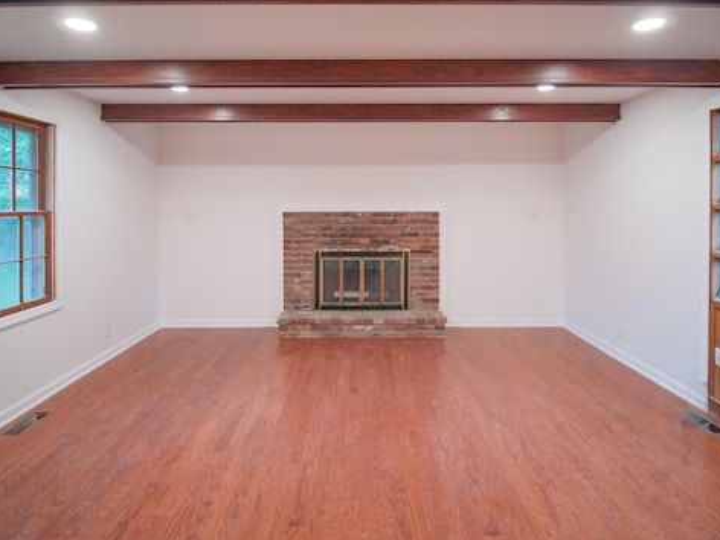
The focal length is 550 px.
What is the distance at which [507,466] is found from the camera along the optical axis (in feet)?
9.76

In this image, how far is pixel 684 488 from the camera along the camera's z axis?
2.72 m

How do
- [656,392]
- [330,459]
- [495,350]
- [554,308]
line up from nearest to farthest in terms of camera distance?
[330,459]
[656,392]
[495,350]
[554,308]

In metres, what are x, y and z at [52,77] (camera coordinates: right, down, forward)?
(-2.00, -1.26, 3.61)

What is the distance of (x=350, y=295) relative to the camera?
6.42 meters

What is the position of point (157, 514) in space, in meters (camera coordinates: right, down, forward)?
(-0.91, 1.11, 2.51)

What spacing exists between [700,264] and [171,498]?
3.66 m

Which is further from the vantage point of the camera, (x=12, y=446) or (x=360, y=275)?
(x=360, y=275)

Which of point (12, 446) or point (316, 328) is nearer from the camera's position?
point (12, 446)

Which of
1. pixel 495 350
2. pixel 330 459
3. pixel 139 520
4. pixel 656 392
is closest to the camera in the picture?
pixel 139 520

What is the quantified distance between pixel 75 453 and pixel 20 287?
1.46m

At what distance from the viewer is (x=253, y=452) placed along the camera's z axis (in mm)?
3157

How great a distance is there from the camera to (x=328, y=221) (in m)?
6.45

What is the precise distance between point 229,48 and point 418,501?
9.12 ft

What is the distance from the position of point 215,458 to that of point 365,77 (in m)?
2.51

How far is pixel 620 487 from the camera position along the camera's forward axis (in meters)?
2.73

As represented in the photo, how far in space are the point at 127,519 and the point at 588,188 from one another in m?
5.16

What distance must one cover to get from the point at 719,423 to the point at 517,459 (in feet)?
5.05

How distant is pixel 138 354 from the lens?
5.34 metres

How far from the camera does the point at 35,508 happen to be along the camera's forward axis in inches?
101

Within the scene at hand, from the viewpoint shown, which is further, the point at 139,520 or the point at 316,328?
the point at 316,328

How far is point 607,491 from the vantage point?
2.69 m

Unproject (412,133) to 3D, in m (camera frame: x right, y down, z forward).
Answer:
(0.61, -1.58, 6.41)
